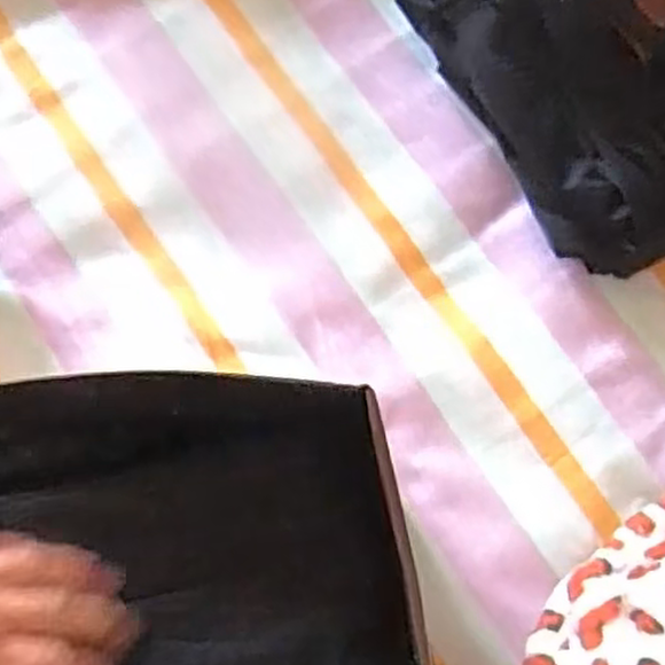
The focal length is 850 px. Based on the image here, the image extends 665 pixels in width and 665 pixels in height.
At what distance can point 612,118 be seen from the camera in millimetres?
592

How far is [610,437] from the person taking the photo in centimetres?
61.1

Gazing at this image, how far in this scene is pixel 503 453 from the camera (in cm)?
61.7

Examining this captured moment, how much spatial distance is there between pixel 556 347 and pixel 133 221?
339mm

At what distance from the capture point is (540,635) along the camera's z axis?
53.7cm

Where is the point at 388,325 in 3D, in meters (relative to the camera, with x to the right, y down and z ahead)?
(0.043, -0.006, 0.644)

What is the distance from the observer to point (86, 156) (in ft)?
2.254

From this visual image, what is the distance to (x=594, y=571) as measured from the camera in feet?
1.777

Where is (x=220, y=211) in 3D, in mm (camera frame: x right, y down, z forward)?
(-86, -94, 665)

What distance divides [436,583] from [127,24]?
50.1cm

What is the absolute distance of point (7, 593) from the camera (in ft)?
1.282

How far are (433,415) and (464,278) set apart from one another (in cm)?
11.1

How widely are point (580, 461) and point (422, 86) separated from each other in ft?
1.074

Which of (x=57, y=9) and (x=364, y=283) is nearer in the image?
(x=364, y=283)

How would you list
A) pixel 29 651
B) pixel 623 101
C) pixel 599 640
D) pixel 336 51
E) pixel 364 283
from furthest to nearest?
pixel 336 51
pixel 364 283
pixel 623 101
pixel 599 640
pixel 29 651

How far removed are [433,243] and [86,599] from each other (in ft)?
1.236

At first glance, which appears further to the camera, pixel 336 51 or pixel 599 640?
pixel 336 51

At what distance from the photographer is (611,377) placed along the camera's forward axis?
0.625 meters

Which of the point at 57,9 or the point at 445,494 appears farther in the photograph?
the point at 57,9

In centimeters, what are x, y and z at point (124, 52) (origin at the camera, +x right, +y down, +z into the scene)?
(-16.8, -22.7, 69.9)

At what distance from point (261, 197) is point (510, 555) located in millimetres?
327

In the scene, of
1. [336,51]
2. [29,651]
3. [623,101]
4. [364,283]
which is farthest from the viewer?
[336,51]

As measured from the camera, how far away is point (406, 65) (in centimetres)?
70.9
